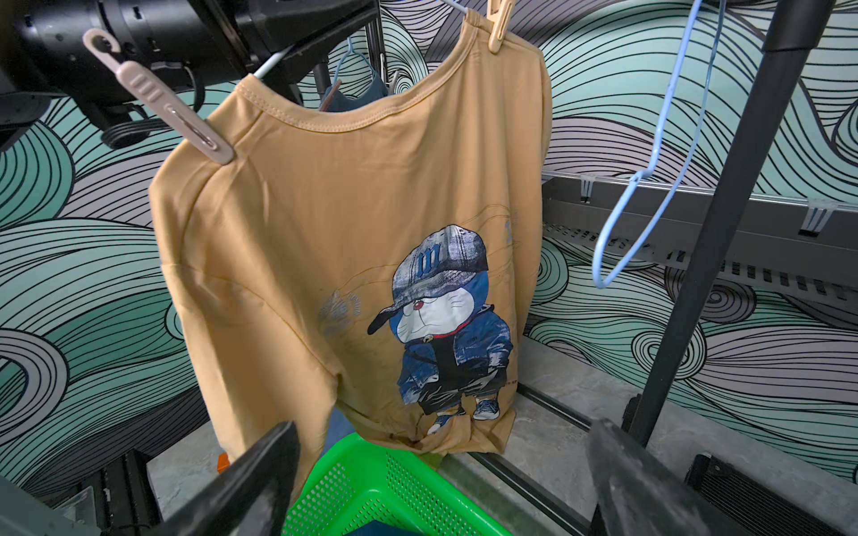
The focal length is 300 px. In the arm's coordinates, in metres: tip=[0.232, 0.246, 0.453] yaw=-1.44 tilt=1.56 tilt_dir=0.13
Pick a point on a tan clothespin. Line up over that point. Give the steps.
Tan clothespin: pixel (497, 23)
Going straight down, the gripper lands: below the image
Error right in the image ≈ 0.060 m
Error up in the image ≈ 0.277 m
Image right, in the arm's axes = (cos(yaw), sin(yaw)) = (cos(-1.44), sin(-1.44)) = (0.130, -0.991)
Image up, in the arm's axes = (-sin(yaw), cos(yaw)) = (0.991, 0.130)
Move = error right × image right + error up × image up = 0.060 × (0.130, -0.991) + 0.277 × (0.991, 0.130) = (0.282, -0.023) m
New position = tip + move = (0.232, 0.246) + (0.282, -0.023) = (0.514, 0.223) m
Length of the move = √(0.282² + (-0.023)²) = 0.283 m
Already lined up (within 0.02 m)? 0.283 ≥ 0.02, so no
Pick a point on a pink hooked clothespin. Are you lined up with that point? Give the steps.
Pink hooked clothespin: pixel (172, 111)
Going straight down, the gripper lands: below the image
Error right in the image ≈ -0.154 m
Error up in the image ≈ 0.133 m
Image right, in the arm's axes = (cos(yaw), sin(yaw)) = (cos(-1.44), sin(-1.44)) = (0.130, -0.991)
Image up, in the arm's axes = (-sin(yaw), cos(yaw)) = (0.991, 0.130)
Move = error right × image right + error up × image up = -0.154 × (0.130, -0.991) + 0.133 × (0.991, 0.130) = (0.112, 0.170) m
New position = tip + move = (0.232, 0.246) + (0.112, 0.170) = (0.344, 0.416) m
Length of the move = √(0.112² + 0.170²) = 0.204 m
Lined up (within 0.02 m)? 0.204 ≥ 0.02, so no
